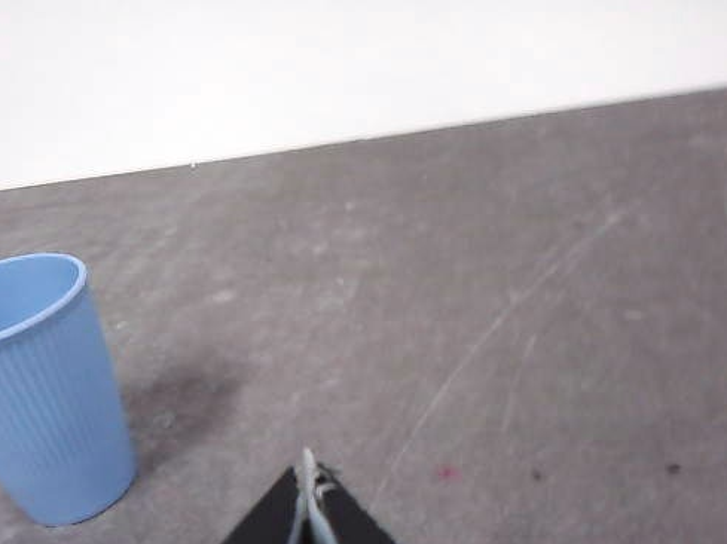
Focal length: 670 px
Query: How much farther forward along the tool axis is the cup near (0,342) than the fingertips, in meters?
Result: 0.117
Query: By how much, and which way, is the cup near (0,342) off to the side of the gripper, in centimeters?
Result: 11.3 left
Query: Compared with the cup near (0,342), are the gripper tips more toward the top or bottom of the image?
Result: bottom
